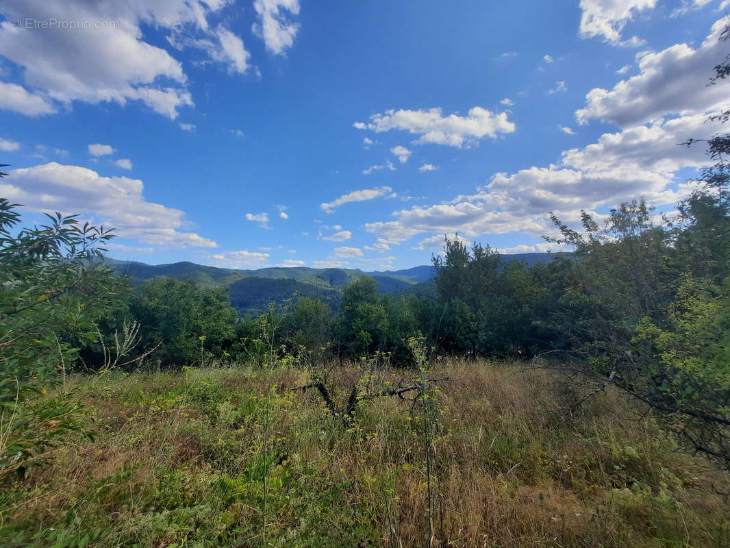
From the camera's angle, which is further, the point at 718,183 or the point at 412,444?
the point at 718,183

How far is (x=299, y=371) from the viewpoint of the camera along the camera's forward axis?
486cm

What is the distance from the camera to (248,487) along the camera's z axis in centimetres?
238

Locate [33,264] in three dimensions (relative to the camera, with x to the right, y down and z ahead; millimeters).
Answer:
(-3135, -94, 2562)

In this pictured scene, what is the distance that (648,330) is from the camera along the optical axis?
3.16 metres

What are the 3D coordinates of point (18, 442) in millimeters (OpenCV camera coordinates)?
(-2412, 1171, 1886)

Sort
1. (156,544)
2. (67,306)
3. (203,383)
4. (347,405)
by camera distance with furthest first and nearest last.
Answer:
(203,383) > (347,405) > (67,306) > (156,544)

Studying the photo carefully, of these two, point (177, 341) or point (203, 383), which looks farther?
point (177, 341)

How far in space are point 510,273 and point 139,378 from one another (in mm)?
20480

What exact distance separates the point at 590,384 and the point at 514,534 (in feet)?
11.8

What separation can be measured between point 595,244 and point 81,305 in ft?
38.0

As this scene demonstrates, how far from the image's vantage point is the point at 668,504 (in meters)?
2.58

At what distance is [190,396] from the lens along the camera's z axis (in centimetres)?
511

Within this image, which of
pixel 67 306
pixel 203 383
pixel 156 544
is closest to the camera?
pixel 156 544

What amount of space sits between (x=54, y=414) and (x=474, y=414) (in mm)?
5573

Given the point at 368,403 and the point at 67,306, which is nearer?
the point at 67,306

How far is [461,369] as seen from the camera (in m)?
8.50

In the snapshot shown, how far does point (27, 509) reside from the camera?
203 centimetres

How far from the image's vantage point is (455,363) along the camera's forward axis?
387 inches

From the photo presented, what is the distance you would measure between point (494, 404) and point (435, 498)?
3566mm

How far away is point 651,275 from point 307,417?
795 cm

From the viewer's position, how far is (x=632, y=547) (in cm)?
214

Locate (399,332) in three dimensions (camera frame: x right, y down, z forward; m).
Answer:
(1.97, 3.34, 15.42)
